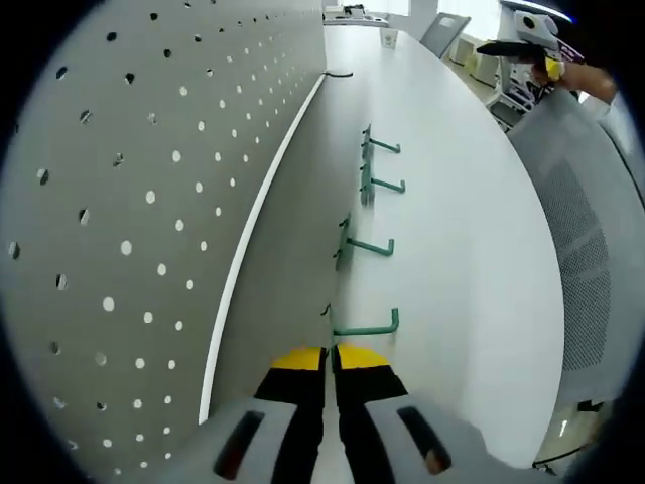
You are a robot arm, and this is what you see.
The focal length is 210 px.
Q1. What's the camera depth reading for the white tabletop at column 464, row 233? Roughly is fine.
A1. 17 cm

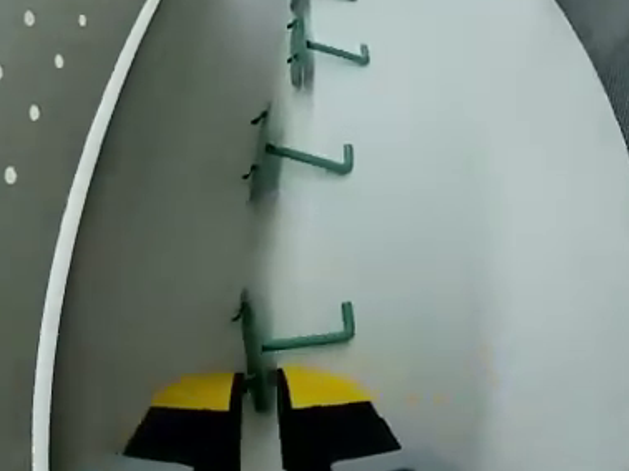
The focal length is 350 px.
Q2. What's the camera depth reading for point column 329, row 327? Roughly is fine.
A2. 13 cm

